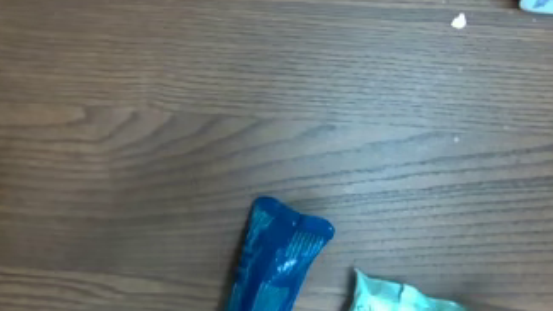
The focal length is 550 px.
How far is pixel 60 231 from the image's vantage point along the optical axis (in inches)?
16.28

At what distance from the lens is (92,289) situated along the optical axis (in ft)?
1.351

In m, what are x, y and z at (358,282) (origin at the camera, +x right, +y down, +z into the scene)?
(0.057, 0.090, 0.392)

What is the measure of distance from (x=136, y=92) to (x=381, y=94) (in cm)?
18.4

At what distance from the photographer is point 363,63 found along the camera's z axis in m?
0.414

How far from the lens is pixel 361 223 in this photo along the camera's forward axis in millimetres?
410

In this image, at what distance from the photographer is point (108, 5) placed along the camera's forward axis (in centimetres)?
41.9

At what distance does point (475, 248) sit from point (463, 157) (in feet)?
0.223

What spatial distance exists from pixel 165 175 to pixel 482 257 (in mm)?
242

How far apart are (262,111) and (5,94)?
0.645ft

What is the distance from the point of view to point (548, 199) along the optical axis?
16.08 inches

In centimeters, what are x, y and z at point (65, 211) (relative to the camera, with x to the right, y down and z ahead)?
(-15.8, 4.2, 41.4)

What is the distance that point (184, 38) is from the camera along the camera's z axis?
417 millimetres

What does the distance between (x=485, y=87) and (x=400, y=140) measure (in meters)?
0.075

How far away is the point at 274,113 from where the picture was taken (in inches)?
16.30

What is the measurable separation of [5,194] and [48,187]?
0.033 m

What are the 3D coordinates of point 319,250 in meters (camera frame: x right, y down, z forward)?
(0.029, 0.065, 0.382)

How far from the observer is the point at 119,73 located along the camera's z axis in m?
0.417
